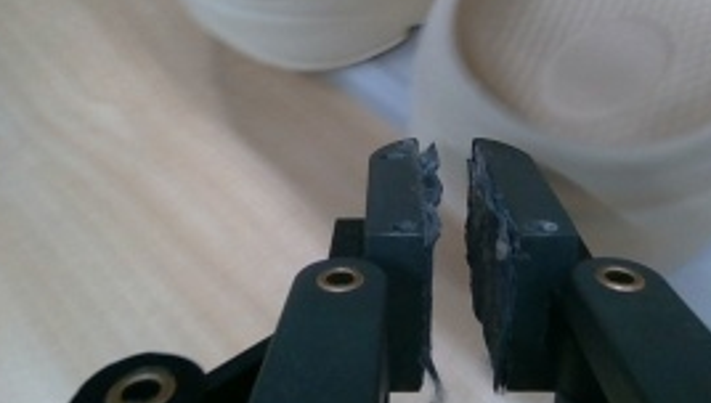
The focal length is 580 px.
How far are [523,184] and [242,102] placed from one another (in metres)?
0.14

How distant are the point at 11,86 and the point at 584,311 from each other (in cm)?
22.7

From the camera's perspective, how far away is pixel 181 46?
0.22m

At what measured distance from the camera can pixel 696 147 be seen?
0.10 metres

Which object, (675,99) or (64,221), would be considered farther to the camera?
(64,221)

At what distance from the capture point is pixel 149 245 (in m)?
0.18

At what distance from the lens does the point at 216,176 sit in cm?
19.1

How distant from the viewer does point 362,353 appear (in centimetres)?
6.1

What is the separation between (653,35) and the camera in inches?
5.48

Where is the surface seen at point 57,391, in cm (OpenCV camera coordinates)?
(-8.0, 5.1, 16.7)

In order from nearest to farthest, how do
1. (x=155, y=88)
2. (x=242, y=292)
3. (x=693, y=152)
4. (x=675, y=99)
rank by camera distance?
(x=693, y=152)
(x=675, y=99)
(x=242, y=292)
(x=155, y=88)

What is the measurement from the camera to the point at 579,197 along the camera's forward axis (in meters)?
0.10

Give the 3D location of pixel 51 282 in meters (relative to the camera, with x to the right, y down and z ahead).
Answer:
(-0.091, 0.024, 0.182)

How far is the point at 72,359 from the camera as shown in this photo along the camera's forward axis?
0.558 feet

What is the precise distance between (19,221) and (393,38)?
134mm

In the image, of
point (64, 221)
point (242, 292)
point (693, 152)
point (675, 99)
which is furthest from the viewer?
point (64, 221)

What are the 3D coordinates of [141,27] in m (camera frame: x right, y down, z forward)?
(-0.083, -0.068, 0.227)

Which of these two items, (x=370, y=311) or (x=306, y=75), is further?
(x=306, y=75)

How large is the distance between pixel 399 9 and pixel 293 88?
0.05 metres

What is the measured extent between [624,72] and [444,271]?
0.07 m

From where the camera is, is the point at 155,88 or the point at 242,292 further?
the point at 155,88

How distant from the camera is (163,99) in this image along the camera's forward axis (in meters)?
0.21

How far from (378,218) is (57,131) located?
0.555 ft
